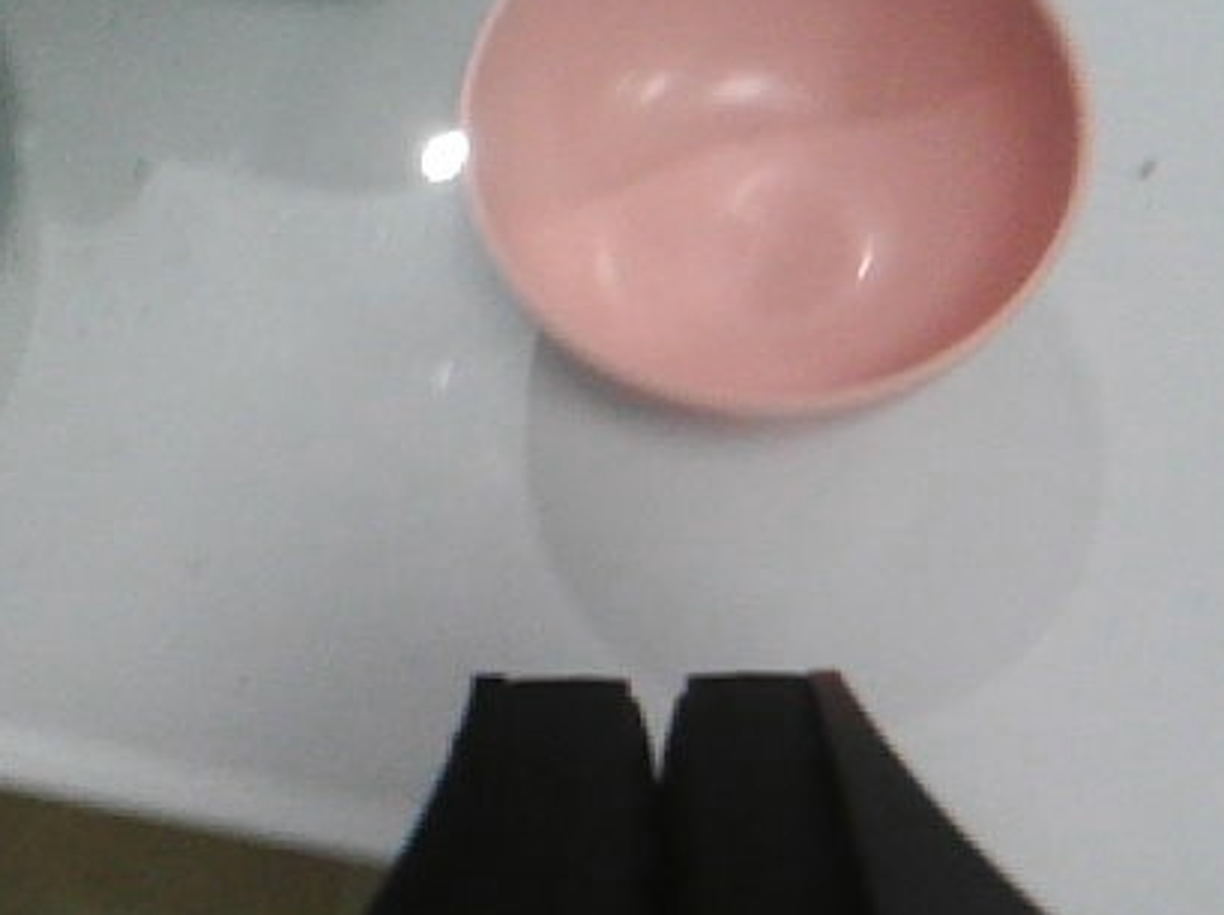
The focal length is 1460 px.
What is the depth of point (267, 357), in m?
0.361
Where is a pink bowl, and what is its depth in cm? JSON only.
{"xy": [770, 103], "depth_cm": 36.7}
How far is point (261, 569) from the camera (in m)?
0.338
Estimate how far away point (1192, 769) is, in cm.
31.5
